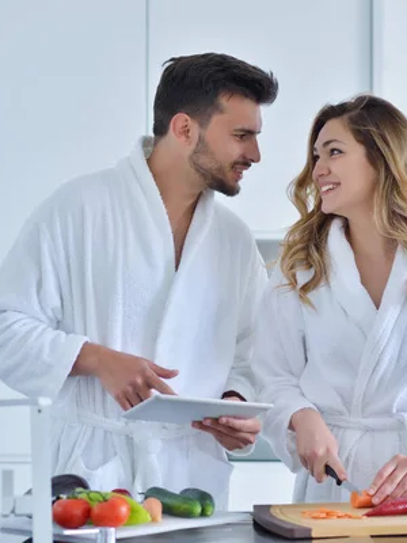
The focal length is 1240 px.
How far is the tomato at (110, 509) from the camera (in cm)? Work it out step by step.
Opposite edges: (90, 511), (130, 511)
Real span ≈ 6.2 cm
Span in pixels = 130 − 90 = 40 px
Distance from the camera = focal length × real span / span in pixels = 1240 × 6.2 / 40 = 192.2 cm
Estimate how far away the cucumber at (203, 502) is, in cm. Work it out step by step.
Opposite edges: (186, 488), (212, 515)
Real span ≈ 6.3 cm
Span in pixels = √((212 − 186)² + (515 − 488)²) = 37 px
Distance from the camera = focal length × real span / span in pixels = 1240 × 6.3 / 37 = 211.1 cm
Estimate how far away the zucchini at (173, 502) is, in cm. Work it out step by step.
Opposite edges: (144, 495), (201, 512)
Real span ≈ 9.8 cm
Span in pixels = √((201 − 144)² + (512 − 495)²) = 59 px
Distance from the camera = focal length × real span / span in pixels = 1240 × 9.8 / 59 = 206.0 cm
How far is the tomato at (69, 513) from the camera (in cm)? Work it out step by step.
Opposite edges: (52, 513), (90, 513)
Real span ≈ 5.9 cm
Span in pixels = 90 − 52 = 38 px
Distance from the camera = focal length × real span / span in pixels = 1240 × 5.9 / 38 = 192.5 cm
